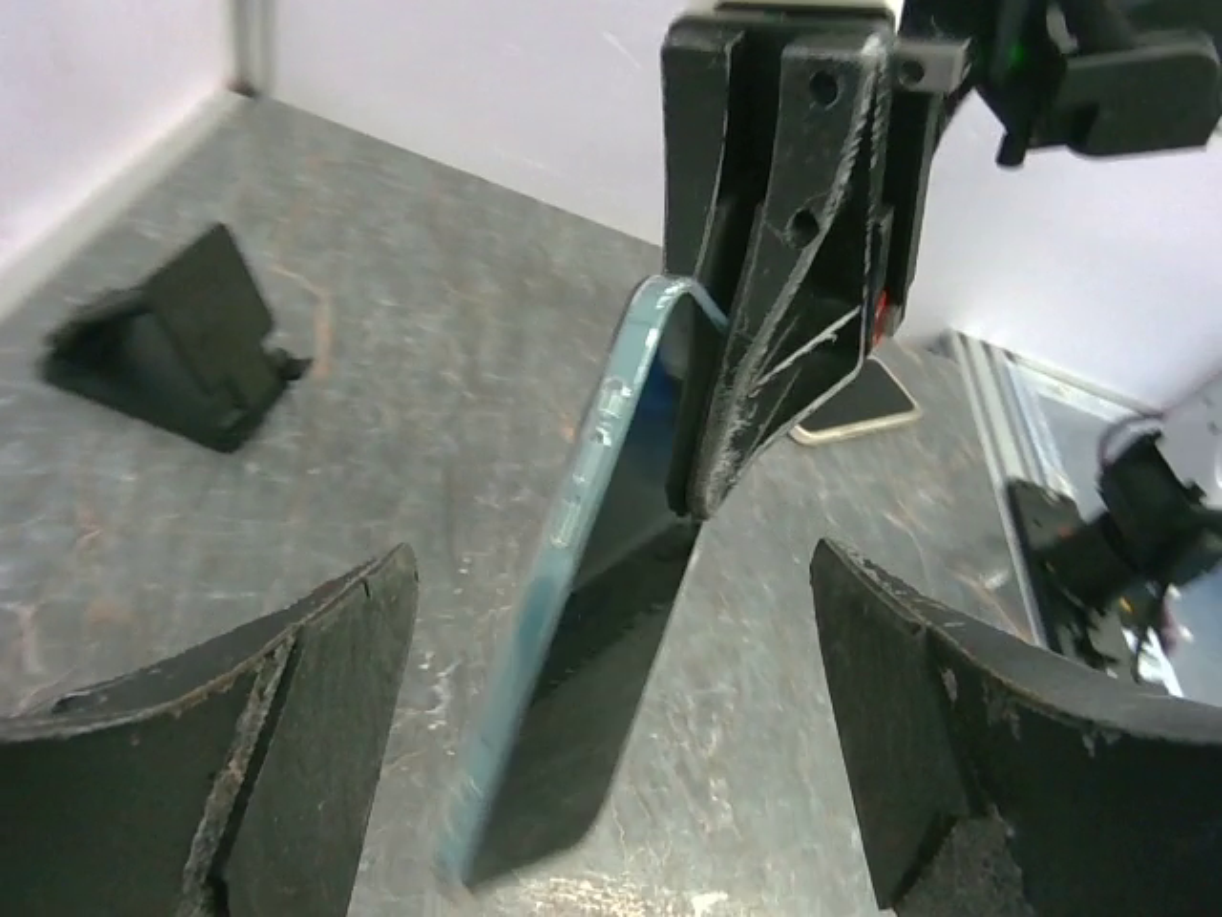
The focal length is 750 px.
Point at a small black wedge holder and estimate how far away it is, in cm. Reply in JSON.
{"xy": [201, 335], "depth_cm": 37.8}
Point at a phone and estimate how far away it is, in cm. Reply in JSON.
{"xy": [566, 688], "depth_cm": 17.8}
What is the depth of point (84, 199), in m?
0.515
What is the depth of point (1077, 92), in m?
0.239
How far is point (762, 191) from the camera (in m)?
0.214
